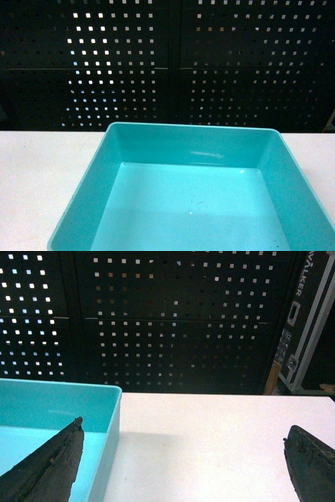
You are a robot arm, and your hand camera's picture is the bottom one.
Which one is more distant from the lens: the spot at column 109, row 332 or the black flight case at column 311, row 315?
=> the black flight case at column 311, row 315
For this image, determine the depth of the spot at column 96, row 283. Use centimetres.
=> 67.2 cm
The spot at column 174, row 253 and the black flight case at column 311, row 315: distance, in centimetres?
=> 117.5 cm
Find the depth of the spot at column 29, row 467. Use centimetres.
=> 7.1 cm
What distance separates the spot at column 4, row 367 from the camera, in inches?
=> 31.5 in
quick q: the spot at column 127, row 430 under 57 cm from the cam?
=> yes
